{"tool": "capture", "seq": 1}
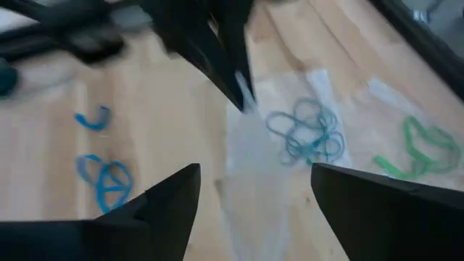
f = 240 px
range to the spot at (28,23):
43.7 cm
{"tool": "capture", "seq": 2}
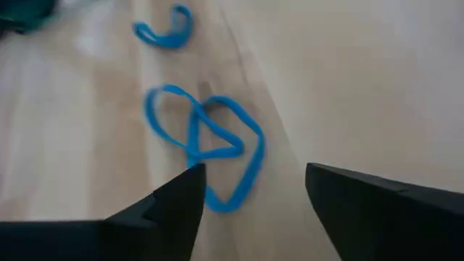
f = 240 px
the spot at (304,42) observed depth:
15.1 cm
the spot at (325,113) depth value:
13.0 cm
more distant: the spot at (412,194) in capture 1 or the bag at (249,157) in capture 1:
The bag at (249,157) in capture 1
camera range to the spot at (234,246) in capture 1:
26.7 cm
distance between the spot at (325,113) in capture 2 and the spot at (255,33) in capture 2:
7.8 cm
